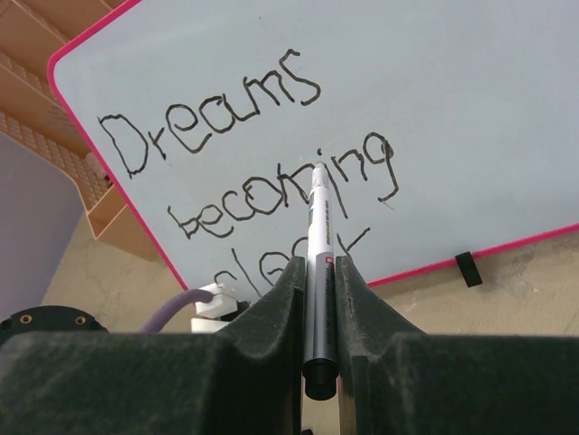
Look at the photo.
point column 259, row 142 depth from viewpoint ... 331 mm
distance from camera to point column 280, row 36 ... 291 mm
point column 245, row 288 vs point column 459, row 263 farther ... point column 245, row 288
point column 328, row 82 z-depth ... 294 mm
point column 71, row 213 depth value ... 794 mm
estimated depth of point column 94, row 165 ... 748 mm
